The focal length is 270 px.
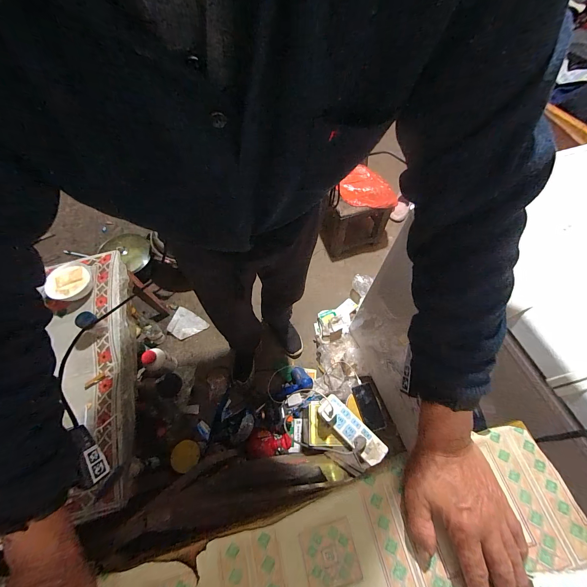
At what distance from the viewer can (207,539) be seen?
11.19 inches

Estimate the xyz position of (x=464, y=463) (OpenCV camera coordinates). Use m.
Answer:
(0.181, 0.182, 0.282)

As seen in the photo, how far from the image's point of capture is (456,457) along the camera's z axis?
28.2 cm

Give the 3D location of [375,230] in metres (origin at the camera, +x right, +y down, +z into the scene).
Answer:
(0.435, -0.327, 1.454)

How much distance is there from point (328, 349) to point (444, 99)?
3.536 feet

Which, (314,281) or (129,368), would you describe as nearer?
(129,368)

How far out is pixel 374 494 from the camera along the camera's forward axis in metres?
0.304

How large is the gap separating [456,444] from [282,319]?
3.410 ft

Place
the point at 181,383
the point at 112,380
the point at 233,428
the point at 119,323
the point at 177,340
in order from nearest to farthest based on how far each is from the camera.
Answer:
the point at 112,380
the point at 119,323
the point at 233,428
the point at 181,383
the point at 177,340

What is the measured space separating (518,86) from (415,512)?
37.3 centimetres

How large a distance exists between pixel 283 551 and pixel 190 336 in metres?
1.159

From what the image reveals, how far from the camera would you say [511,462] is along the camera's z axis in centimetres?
31.6

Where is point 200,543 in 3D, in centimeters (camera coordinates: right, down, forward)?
(-9.9, 26.9, 28.2)

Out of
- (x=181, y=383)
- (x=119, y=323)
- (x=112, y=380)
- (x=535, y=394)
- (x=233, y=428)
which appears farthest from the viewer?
(x=181, y=383)

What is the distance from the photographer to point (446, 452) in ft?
0.928

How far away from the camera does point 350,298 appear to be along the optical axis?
141.4 centimetres

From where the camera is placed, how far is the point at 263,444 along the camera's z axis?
1.033m

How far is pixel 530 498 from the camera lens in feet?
0.982

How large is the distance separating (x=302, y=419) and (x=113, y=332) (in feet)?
2.523

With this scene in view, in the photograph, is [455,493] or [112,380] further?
[112,380]

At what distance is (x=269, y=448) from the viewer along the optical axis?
1010 mm

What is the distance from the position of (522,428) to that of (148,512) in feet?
1.594
